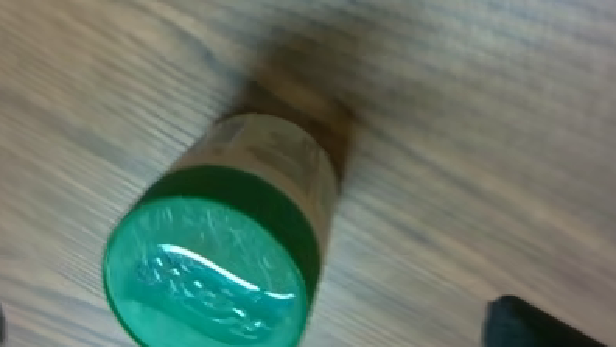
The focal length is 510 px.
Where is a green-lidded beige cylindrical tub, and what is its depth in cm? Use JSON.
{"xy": [217, 245], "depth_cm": 14.3}
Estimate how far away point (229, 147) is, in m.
0.170
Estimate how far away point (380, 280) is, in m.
0.230
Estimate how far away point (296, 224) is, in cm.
14.9
